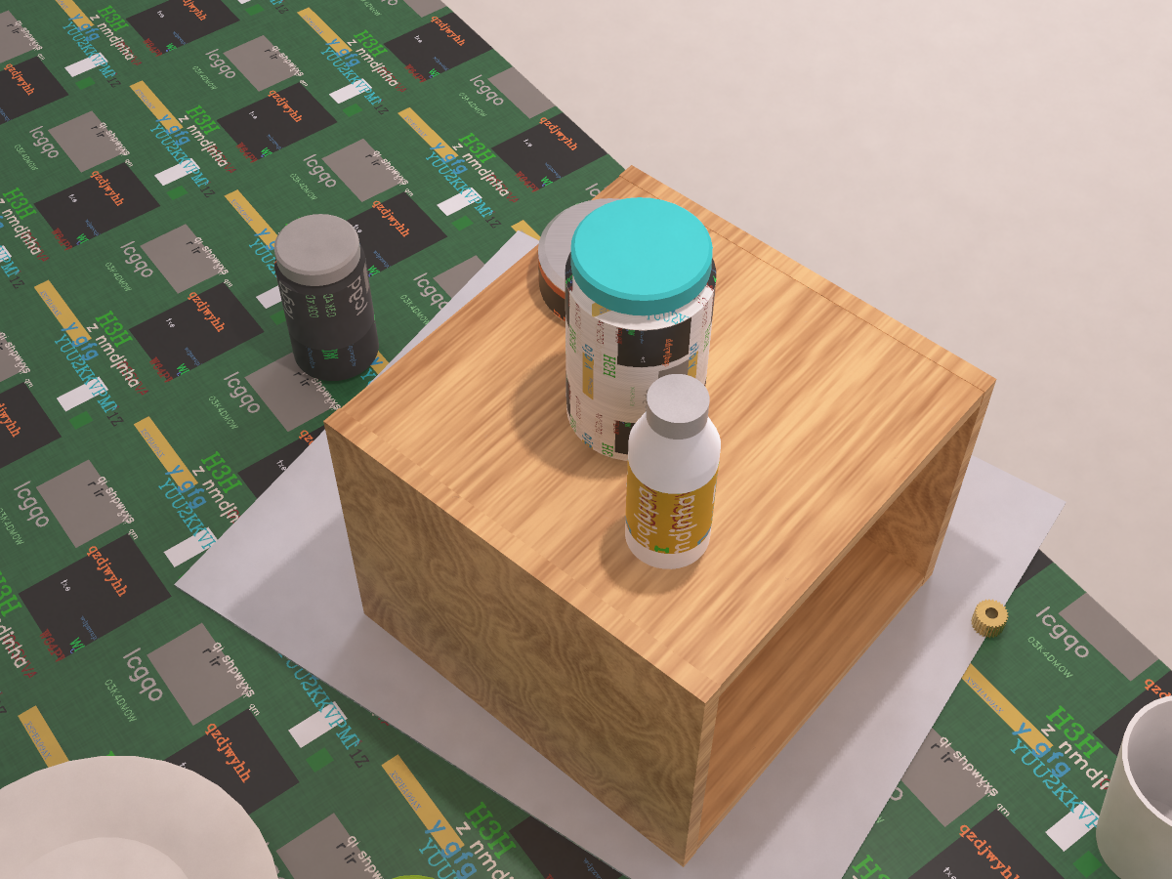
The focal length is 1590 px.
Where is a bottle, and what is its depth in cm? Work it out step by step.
Position in the image: (672, 475)
Edge pixels: (627, 469), (717, 473)
Apparent size = √((717 − 627)² + (473 − 469)²) = 90 px
Real size ≈ 4.4 cm
Distance = focal length × real size / apparent size = 1590 × 4.4 / 90 = 77.7 cm
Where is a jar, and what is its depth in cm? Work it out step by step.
Position in the image: (633, 313)
Edge pixels: (565, 329), (710, 329)
Apparent size = 710 − 565 = 145 px
Real size ≈ 7.4 cm
Distance = focal length × real size / apparent size = 1590 × 7.4 / 145 = 81.1 cm
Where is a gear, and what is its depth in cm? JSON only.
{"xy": [989, 618], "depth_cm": 104.8}
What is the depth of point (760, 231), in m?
2.248
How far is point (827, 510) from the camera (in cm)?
86.2
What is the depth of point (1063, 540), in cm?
193.6
